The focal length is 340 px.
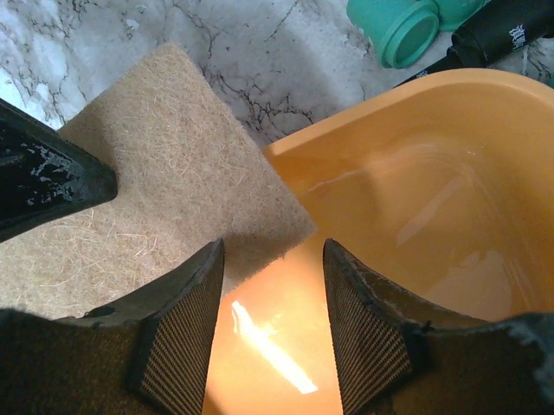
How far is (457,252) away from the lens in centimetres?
18.2

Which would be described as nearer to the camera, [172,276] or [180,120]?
[172,276]

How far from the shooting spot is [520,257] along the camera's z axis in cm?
16.9

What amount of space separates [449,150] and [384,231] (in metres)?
0.055

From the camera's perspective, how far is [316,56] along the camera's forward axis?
20.6cm

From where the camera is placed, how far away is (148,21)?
23.4cm

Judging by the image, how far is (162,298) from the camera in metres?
0.084

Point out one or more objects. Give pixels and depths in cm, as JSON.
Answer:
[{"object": "beige fibre mat", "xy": [156, 173], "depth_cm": 14.2}, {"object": "storage basket", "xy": [450, 173], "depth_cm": 18.2}]

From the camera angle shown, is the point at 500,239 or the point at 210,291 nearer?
the point at 210,291

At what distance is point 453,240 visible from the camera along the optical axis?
0.183m

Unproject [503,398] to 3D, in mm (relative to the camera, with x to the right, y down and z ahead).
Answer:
(25, 21, 38)

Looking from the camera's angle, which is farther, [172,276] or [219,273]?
[219,273]

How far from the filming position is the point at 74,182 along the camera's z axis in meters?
0.118

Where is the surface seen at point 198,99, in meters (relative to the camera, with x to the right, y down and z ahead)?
(-0.033, -0.045, 0.140)

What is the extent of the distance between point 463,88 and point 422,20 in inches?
2.32

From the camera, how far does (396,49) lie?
170 mm

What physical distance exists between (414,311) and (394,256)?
0.121 m

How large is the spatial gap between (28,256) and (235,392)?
142 millimetres
